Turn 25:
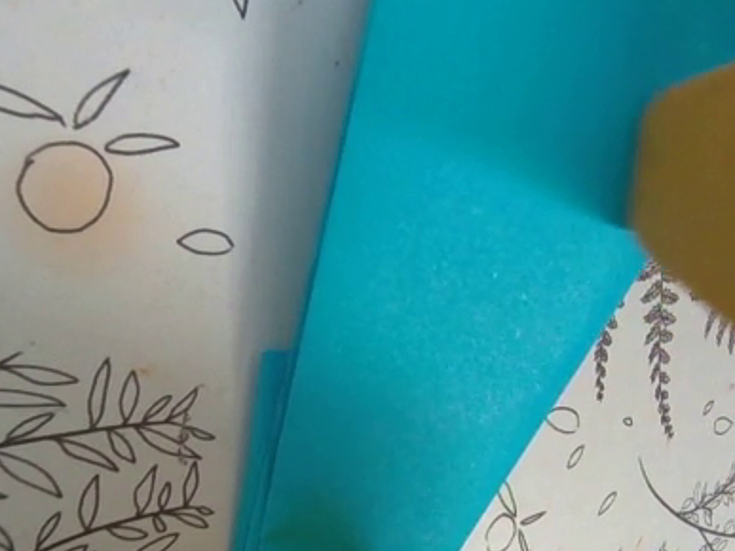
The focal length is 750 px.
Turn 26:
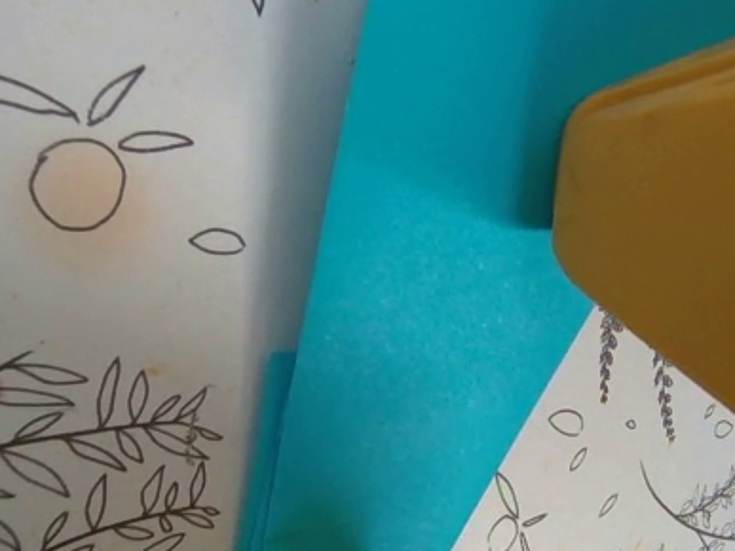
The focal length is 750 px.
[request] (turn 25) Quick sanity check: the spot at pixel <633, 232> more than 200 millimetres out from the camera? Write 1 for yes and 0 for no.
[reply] 0
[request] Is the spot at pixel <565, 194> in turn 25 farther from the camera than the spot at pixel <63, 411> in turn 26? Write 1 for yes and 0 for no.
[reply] 1
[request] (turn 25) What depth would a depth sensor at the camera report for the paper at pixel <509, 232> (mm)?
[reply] 89
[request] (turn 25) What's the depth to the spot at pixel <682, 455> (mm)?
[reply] 147
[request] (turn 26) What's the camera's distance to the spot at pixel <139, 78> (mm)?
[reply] 68
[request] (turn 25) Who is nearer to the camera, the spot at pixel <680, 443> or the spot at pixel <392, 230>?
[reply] spot at pixel <392, 230>
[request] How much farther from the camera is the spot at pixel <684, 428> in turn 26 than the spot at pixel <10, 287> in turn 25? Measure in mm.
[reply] 82
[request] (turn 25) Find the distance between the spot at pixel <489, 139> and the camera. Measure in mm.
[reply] 85
